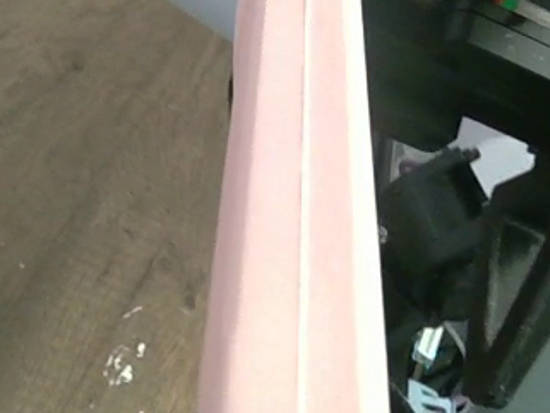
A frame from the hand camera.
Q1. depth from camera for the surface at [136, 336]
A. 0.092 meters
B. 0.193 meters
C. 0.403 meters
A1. C.

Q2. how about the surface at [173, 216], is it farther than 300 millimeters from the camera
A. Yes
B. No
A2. A.

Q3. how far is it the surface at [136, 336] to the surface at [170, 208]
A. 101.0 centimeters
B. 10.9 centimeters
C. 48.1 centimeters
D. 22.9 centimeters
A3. B.

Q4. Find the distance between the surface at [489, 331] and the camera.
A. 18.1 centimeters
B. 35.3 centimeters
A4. A.

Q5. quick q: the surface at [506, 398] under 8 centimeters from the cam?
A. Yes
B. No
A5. B.

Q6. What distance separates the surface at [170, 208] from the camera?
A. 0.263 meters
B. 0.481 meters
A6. B.

